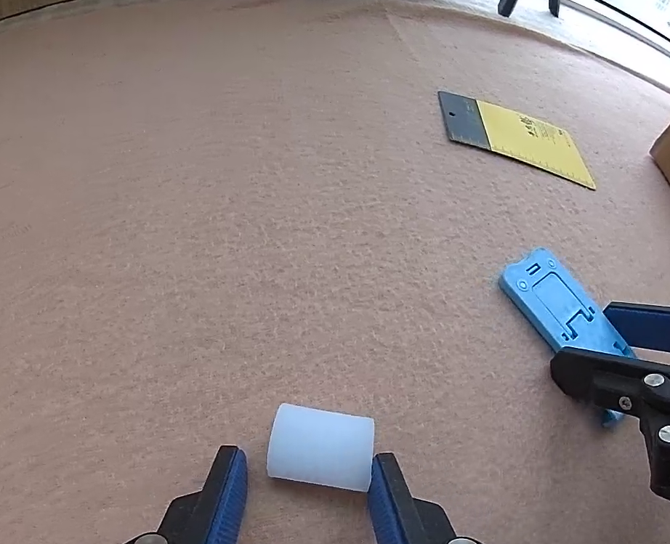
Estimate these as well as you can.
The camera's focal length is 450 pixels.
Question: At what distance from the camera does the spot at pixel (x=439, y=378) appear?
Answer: Around 14.4 centimeters.

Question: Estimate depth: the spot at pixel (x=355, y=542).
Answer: Approximately 11.1 centimeters.

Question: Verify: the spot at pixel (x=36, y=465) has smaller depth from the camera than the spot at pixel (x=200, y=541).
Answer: no

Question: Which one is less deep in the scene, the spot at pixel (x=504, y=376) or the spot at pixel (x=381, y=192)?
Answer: The spot at pixel (x=504, y=376) is closer.

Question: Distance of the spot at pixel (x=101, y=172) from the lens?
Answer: I'd say 16.7 centimeters.

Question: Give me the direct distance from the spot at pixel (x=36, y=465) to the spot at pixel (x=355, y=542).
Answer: ~9.9 centimeters

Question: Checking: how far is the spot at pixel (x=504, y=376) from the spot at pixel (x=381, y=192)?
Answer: Roughly 8.9 centimeters.

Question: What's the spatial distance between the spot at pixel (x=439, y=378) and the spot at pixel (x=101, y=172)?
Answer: I get 15.6 centimeters.

